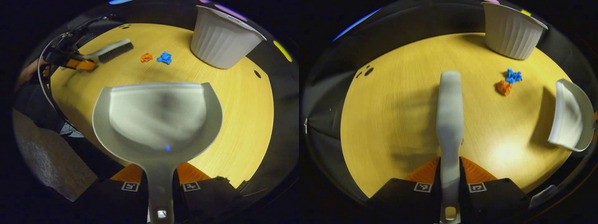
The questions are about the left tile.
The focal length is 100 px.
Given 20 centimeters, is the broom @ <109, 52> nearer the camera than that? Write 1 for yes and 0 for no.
0

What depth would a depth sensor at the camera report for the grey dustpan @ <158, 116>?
Approx. 17.7 centimeters

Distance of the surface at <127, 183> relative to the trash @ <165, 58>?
Approx. 32.4 centimeters

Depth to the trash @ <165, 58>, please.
Approx. 25.4 centimeters

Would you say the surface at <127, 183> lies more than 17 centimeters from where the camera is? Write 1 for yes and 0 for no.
0

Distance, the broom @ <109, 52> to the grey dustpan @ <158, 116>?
Approx. 30.2 centimeters

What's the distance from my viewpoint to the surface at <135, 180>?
Approx. 8.1 centimeters

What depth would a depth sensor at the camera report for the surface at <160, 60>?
Approx. 27.0 centimeters

